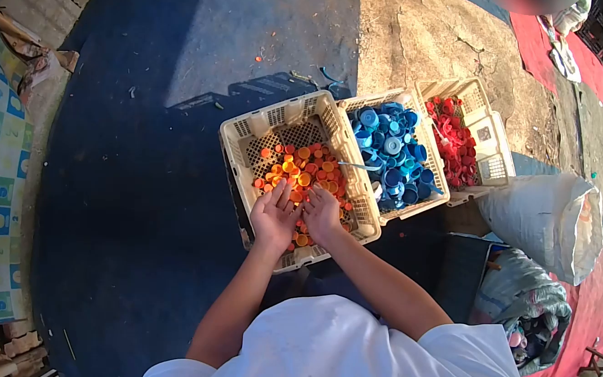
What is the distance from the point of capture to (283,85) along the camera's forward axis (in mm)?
1520

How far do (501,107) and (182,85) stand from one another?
7.359ft

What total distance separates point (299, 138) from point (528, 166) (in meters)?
1.899

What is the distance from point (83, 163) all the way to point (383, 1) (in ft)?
7.743

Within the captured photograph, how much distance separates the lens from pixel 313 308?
0.388m

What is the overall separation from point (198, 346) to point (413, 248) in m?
1.489

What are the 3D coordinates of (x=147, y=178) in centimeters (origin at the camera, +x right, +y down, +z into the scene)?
(-87.7, -6.8, 142.9)

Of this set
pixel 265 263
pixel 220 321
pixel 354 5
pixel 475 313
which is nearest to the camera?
pixel 220 321

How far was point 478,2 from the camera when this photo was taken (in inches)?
72.19

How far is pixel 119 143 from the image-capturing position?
1.421 m

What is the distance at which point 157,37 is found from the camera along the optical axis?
146.1cm

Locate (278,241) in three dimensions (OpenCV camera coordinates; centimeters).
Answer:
(-4.5, 10.5, 54.2)

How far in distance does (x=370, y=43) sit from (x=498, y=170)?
110.1cm

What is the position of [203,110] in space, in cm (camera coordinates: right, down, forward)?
(-54.7, -45.0, 147.1)

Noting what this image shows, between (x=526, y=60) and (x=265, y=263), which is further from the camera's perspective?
(x=526, y=60)

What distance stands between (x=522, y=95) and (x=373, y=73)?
1455mm

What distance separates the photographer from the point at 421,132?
0.886m

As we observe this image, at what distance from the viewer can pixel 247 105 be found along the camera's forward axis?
58.63 inches

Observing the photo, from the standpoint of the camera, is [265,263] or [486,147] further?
[486,147]

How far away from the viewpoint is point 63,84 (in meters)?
1.315

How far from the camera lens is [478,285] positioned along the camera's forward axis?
43.23 inches

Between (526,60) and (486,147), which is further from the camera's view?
(526,60)

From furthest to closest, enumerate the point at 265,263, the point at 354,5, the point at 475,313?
the point at 354,5 > the point at 475,313 > the point at 265,263
